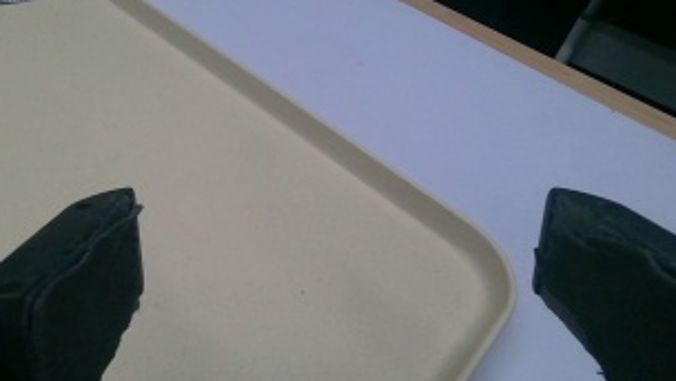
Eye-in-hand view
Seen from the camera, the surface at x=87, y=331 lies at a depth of 7.0 cm.
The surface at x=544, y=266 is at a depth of 9.6 cm.
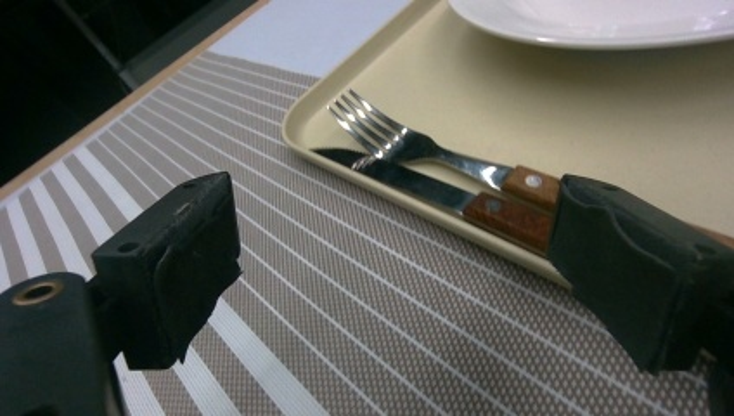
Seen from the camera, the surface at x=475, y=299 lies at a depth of 13.7 cm.
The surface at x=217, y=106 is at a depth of 30.9 cm.
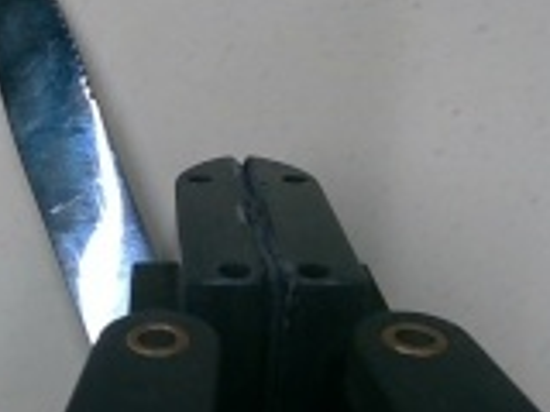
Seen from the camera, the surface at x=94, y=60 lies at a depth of 12.6 cm.
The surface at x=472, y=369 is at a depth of 7.3 cm.
